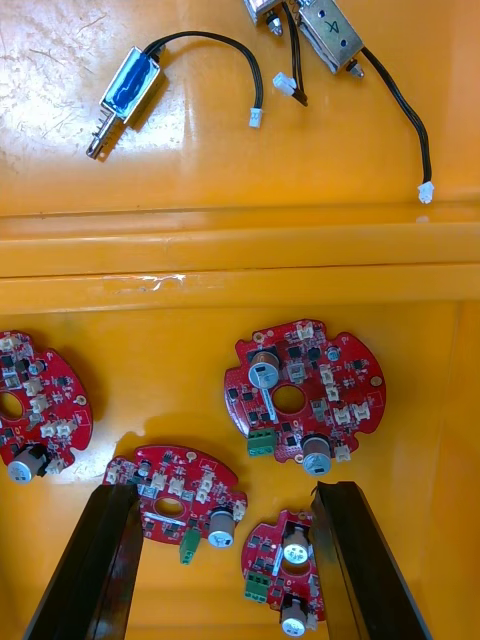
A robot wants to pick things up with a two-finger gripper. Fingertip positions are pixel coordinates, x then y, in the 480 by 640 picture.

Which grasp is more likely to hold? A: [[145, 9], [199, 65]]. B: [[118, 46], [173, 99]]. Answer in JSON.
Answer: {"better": "B", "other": "slips"}

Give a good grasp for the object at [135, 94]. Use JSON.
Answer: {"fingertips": [[97, 72], [162, 124]]}

